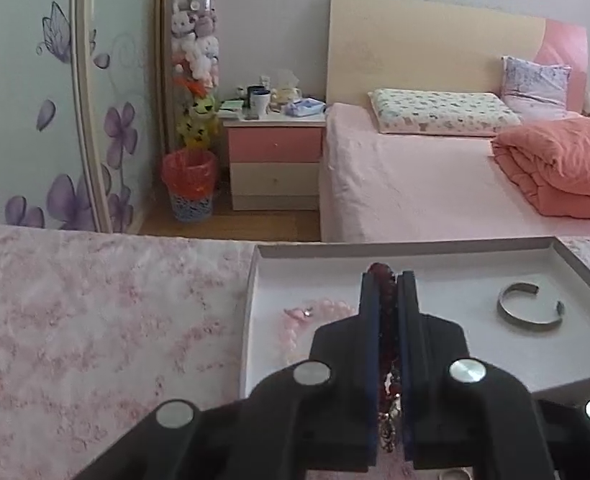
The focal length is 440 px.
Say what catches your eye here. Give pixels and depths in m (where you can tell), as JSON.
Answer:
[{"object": "silver cuff", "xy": [531, 306], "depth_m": 0.383}, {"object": "white tray", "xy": [581, 327], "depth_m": 0.347}, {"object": "pink bead bracelet", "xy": [310, 315]}, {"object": "pink floral cloth", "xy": [29, 357], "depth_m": 0.332}, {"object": "dark red bead bracelet", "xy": [386, 274]}]

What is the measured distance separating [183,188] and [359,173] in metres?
0.90

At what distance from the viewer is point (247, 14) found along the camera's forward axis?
2.04 m

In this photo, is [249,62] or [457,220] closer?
[457,220]

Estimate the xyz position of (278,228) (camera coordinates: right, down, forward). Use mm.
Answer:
(-78, -52, 2037)

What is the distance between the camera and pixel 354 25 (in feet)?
6.53

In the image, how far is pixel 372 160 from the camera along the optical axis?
1563 millimetres

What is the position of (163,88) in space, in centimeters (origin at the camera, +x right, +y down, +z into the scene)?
(-72.2, -76.3, 218.0)

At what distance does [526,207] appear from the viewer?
1.23 metres

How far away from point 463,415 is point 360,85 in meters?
2.23

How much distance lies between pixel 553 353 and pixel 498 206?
102.6 centimetres

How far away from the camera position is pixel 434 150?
1.62 metres

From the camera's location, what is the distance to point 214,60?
2.02 metres

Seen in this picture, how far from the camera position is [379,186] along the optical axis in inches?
54.34

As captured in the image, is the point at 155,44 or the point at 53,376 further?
the point at 155,44

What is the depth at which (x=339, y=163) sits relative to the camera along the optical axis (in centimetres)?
158.9

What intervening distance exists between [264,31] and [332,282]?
6.518ft

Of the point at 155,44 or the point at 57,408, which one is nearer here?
the point at 57,408
